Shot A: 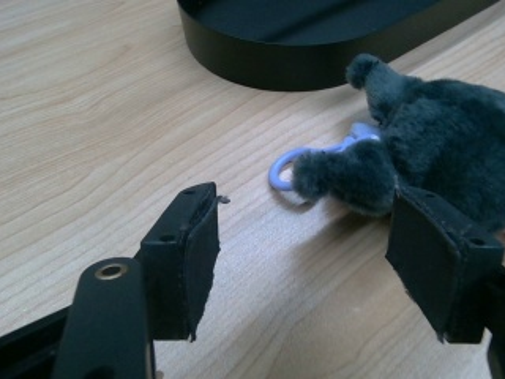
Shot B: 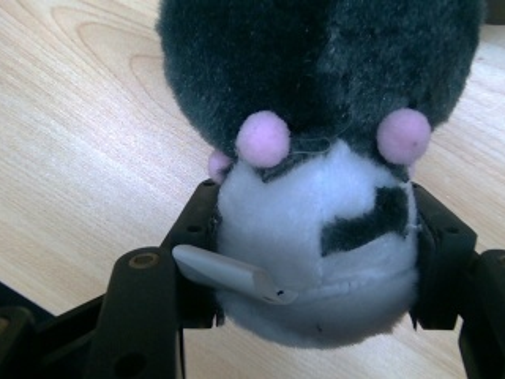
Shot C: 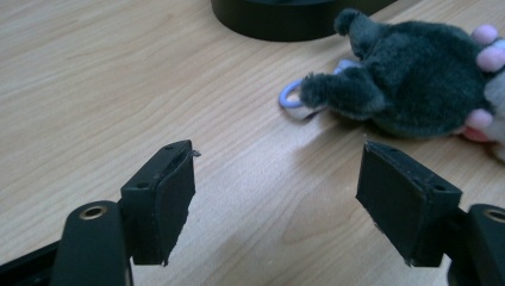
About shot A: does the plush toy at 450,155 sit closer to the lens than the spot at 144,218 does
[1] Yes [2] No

1

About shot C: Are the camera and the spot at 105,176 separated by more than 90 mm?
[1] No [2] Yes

2

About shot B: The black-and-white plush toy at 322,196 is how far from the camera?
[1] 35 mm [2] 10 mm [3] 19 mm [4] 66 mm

4

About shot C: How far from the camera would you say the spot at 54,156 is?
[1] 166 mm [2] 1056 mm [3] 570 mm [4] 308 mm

1

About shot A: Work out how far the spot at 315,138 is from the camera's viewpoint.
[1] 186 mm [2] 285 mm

1

